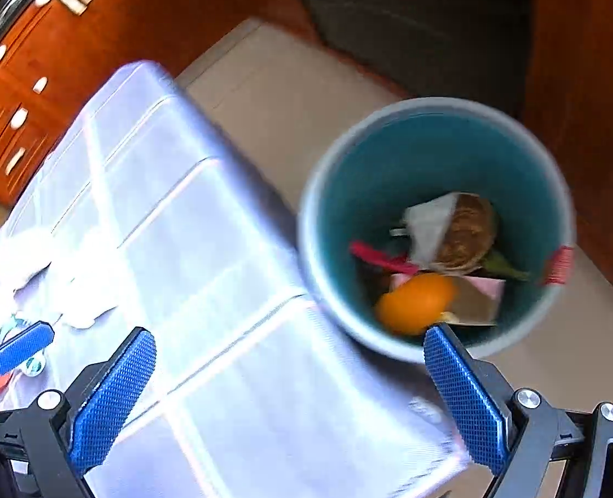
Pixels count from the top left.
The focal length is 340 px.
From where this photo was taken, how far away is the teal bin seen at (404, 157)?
33.9 cm

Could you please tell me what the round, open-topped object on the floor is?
It is a bin with some rubbish inside.

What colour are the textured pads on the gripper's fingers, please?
Blue

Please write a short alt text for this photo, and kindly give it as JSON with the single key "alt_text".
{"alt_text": "A gripper with two blue textured pads above a cloth-covered table, beside an open teal bin holding a few discarded items."}

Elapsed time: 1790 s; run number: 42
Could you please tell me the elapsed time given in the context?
The elapsed time is 1790 s.

